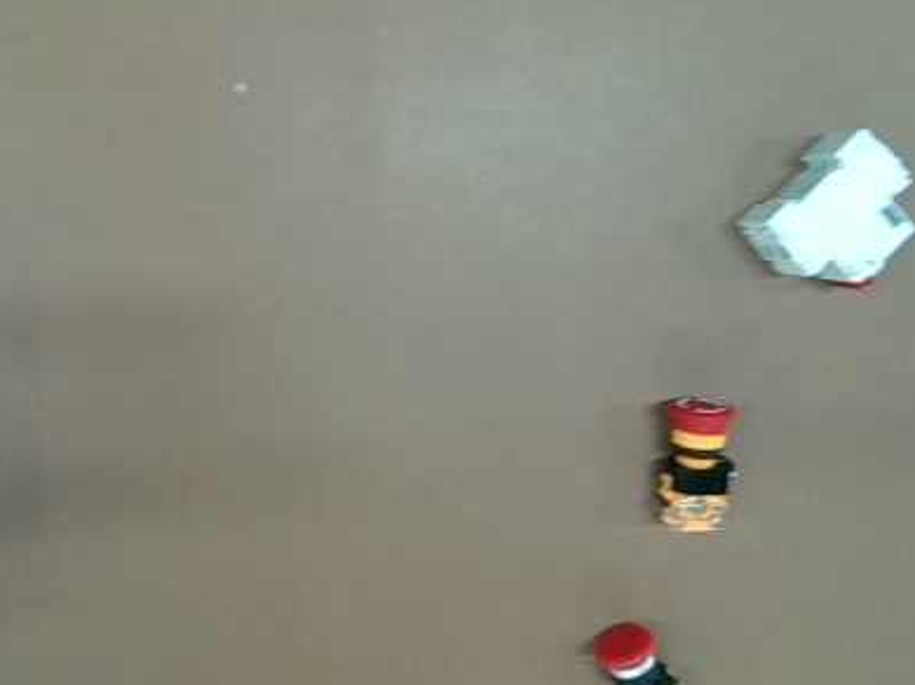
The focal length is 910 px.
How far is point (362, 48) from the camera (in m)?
0.506
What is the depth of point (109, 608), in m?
0.562
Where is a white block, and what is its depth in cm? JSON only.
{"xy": [829, 212], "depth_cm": 50.8}
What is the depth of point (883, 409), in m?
0.569
